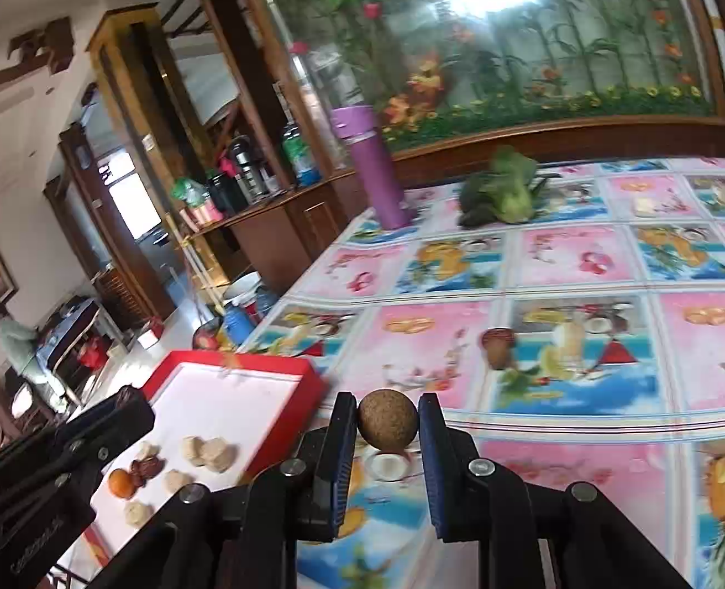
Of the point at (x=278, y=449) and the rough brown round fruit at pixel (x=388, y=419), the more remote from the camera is the point at (x=278, y=449).
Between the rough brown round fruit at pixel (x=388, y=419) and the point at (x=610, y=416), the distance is 162 mm.
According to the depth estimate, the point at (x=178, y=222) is 1926 mm from the camera.
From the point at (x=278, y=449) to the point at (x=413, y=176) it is 1273 mm.
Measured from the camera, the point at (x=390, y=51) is 1105 mm away.
